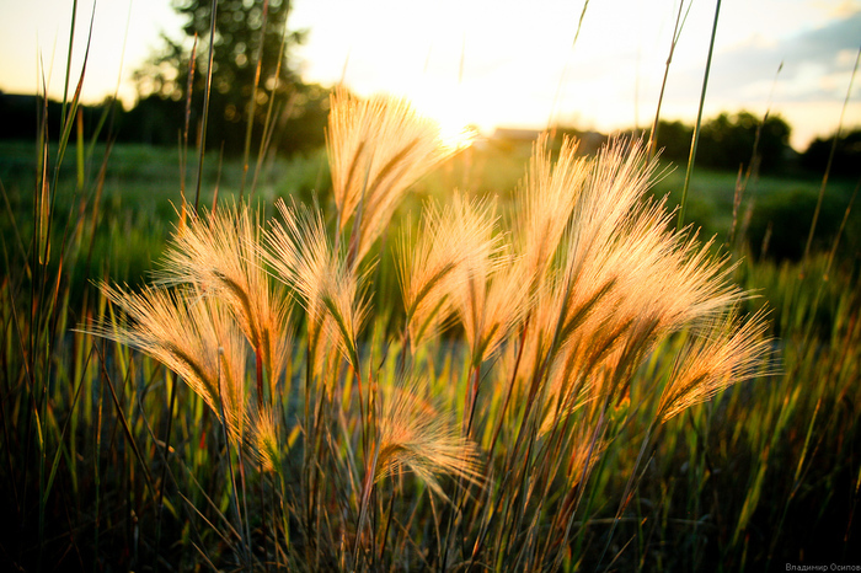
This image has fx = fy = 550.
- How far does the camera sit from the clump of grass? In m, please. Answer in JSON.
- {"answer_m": 0.344}
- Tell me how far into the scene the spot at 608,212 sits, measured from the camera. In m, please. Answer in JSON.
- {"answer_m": 0.318}
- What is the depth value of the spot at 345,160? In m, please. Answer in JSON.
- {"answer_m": 0.352}
